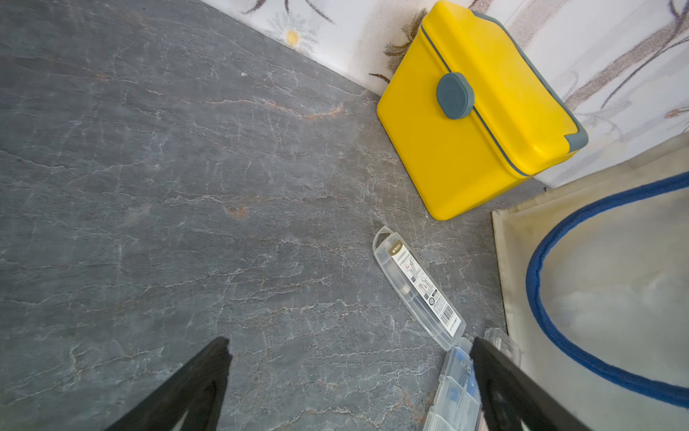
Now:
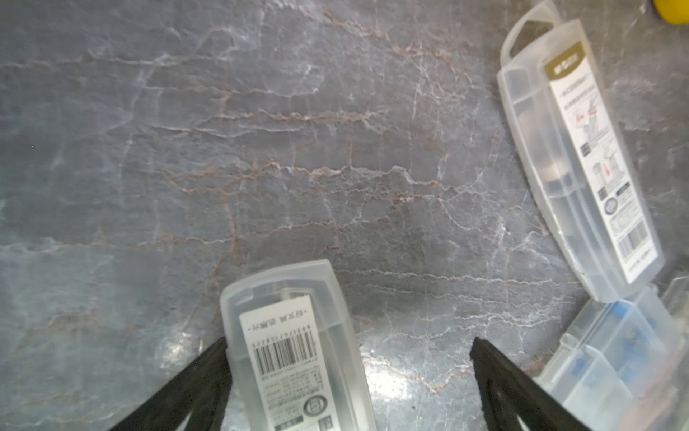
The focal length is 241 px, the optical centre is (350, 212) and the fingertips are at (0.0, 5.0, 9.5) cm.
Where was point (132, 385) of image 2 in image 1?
out of view
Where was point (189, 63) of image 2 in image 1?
[248, 270]
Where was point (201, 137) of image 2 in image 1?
[252, 301]
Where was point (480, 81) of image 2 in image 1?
[368, 256]
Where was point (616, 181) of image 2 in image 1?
[430, 290]
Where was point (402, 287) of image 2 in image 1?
[350, 362]
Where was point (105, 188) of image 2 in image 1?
[209, 333]
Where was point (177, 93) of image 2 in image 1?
[243, 284]
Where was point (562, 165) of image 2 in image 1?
[406, 287]
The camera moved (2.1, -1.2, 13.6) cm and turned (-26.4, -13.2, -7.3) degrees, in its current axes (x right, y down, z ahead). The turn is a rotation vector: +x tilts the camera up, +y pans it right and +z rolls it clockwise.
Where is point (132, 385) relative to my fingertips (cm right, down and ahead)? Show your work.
Match in image 1: out of view, so can't triangulate
Depth by eye ≈ 8.9 cm
Right of the camera ≈ -8.1 cm
Down from the camera ≈ 6.0 cm
From the fingertips = (right, down, depth) - fingertips = (-8.1, 6.0, 8.9) - (0.0, 5.0, 9.5) = (-8.1, 1.0, -0.6) cm
Would the fingertips close on that exact spot? no
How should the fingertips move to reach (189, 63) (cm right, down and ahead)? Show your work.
Match in image 1: (248, 270)
Lens distortion: small
Corrected for the turn = (248, 270) rotated by (26.4, 13.2, 7.3) degrees = (310, 147)
Shift in x = 310 - 189 = 121 px
Pixels from centre = 310 - 350 = -40 px
Depth = (focal length * move right - pixels from centre * move ahead) / shift = (241 * 2.1 - (-40) * 13.6) / 121 = (506.1 - (-544)) / 121 = 1050.1 / 121 = 8.7 cm
Right of the camera ≈ -5.8 cm
Down from the camera ≈ -5.0 cm
From the fingertips = (right, down, depth) - fingertips = (-5.8, -5.0, 8.7) - (0.0, 5.0, 9.5) = (-5.8, -10.0, -0.8) cm
Would the fingertips close on that exact spot? no
